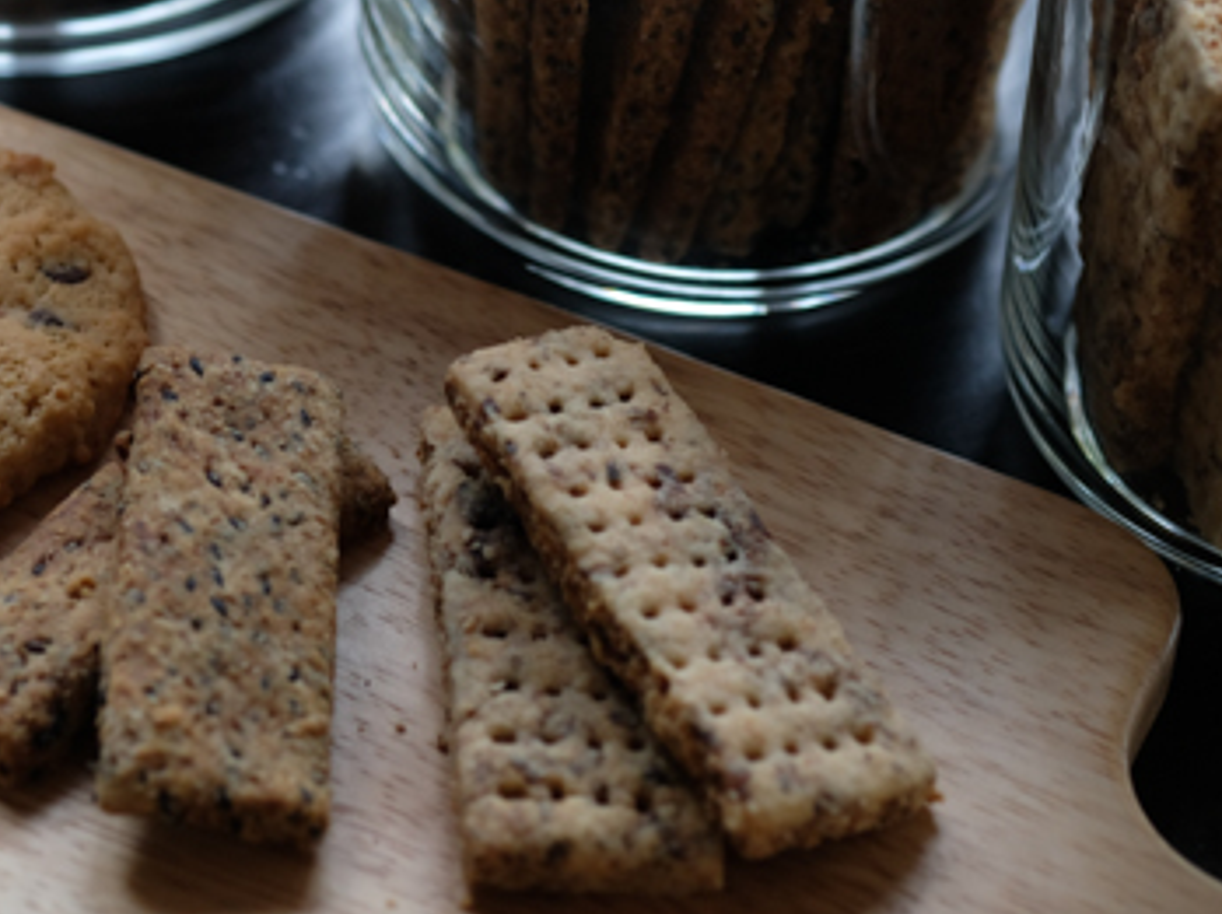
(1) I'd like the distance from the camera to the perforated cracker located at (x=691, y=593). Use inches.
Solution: 13.7 in.
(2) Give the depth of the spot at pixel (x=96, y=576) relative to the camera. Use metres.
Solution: Approximately 0.361 m.
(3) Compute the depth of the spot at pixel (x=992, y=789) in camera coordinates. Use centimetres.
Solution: About 35.6 cm.
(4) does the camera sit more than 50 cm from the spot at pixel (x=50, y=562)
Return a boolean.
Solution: False
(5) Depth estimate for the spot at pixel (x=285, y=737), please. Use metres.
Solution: The spot at pixel (x=285, y=737) sits about 0.346 m away.
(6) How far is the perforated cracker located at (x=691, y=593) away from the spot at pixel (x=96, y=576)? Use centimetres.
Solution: Estimated: 6.5 cm.
